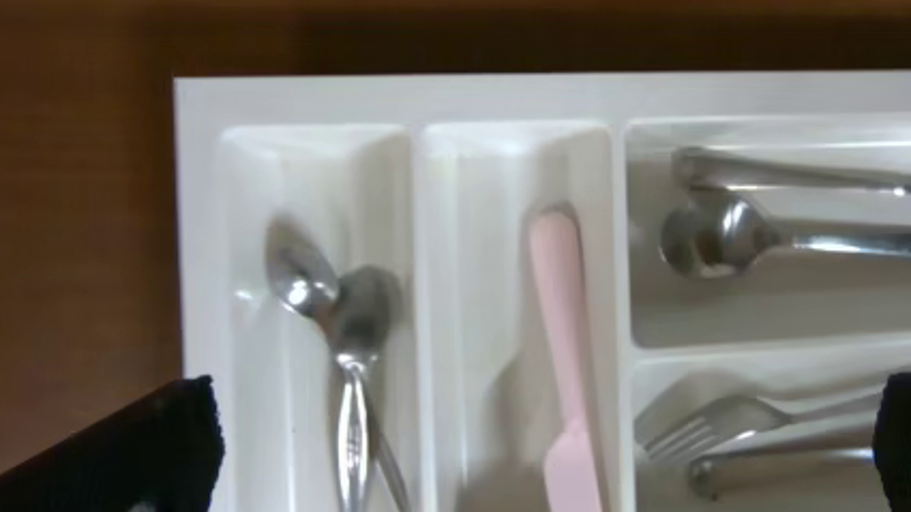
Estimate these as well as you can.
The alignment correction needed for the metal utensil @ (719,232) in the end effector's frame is 78 mm right and 99 mm down.
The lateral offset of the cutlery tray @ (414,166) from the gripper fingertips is 57 mm left.
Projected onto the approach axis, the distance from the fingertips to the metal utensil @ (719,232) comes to 211 mm.
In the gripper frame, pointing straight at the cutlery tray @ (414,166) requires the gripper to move down.
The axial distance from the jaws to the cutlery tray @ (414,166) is 190 mm.
